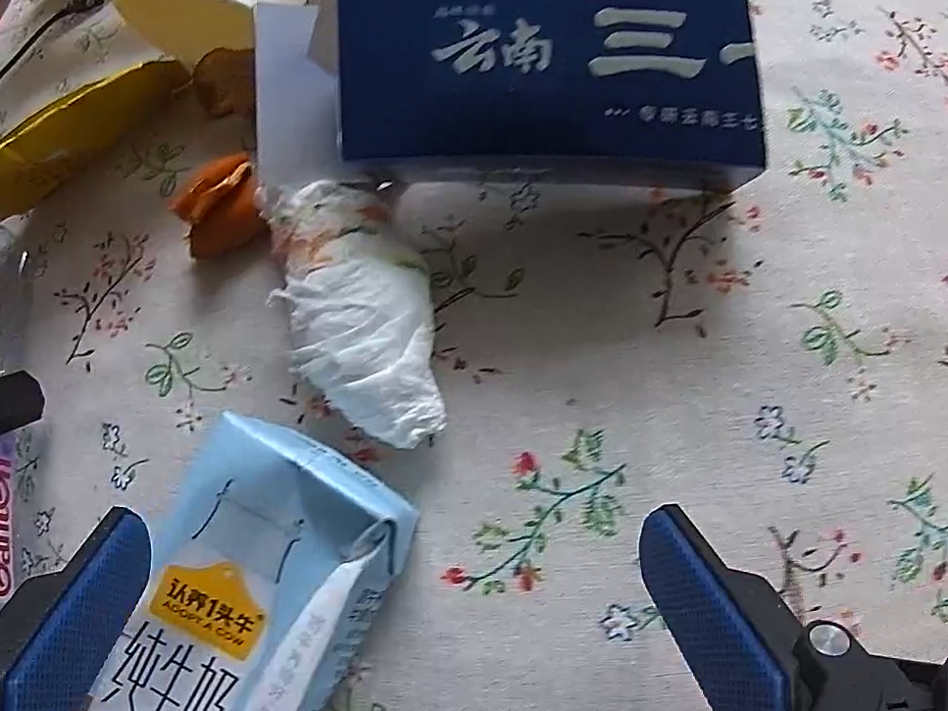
In the wrist camera image, does the dark blue box at (544,58) need to be moved right or left to be at the light blue milk carton at (242,619)? Return JSON.
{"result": "left"}
I need the image direction: is the crumpled tissue up or down from the light blue milk carton at (242,619) in this shot? Return JSON.
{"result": "up"}
Pretend the robot grabs the dark blue box at (544,58) and brings it to the crumpled tissue. Does the gripper carry it left or right in the frame? Return JSON.
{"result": "left"}
Down or up: in the picture, where is the dark blue box at (544,58) compared with the light blue milk carton at (242,619)? Return JSON.
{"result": "up"}
Is the crumpled tissue narrow enough to fit in a gripper that opens to 6 centimeters? Return JSON.
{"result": true}
